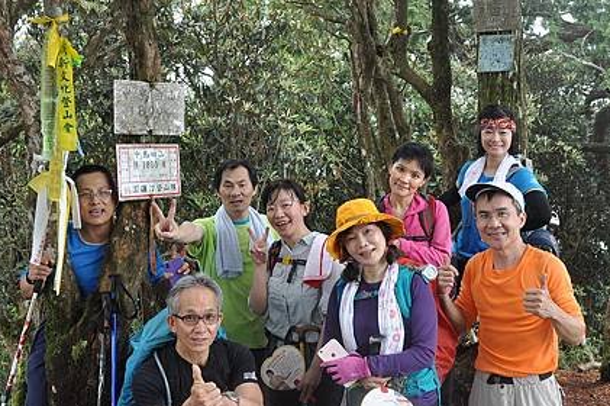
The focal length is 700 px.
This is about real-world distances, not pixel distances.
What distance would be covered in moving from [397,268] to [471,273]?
391 millimetres

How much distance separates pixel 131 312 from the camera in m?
3.53

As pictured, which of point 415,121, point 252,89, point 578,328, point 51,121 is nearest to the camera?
point 578,328

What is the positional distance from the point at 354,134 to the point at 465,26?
10.4ft

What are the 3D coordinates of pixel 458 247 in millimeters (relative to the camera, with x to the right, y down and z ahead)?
(848, 243, 3881)

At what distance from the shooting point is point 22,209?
779cm

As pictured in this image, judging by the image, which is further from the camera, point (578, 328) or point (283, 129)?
point (283, 129)

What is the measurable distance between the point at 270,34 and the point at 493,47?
3.10 m

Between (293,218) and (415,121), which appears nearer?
(293,218)

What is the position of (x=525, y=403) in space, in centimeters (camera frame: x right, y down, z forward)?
(90, 82, 289)

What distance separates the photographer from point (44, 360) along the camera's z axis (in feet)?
11.9

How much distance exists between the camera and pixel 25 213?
778 centimetres

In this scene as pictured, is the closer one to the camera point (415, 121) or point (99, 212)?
point (99, 212)

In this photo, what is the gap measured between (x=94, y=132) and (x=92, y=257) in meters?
3.34

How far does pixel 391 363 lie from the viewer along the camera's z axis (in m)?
2.80

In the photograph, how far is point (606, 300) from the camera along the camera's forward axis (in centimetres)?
1153

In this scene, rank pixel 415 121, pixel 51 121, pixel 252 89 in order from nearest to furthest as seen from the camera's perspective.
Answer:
pixel 51 121, pixel 252 89, pixel 415 121

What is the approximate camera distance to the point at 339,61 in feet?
30.3

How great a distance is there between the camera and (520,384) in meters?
2.90

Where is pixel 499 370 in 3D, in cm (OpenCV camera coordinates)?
(81, 69, 294)

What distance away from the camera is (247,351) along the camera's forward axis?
292 centimetres

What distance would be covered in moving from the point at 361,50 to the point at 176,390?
447 cm

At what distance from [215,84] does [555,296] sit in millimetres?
4815
